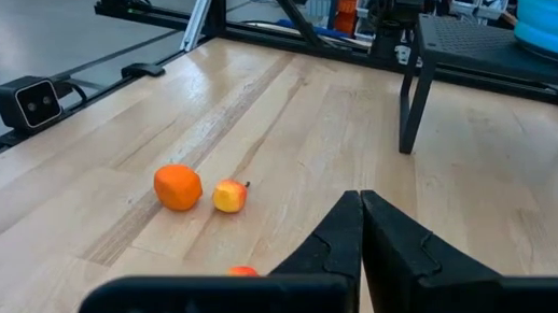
the fruit at [177, 180] distance from lens (cm)	30.1
the fruit at [177, 180] measured width (cm)	4.0
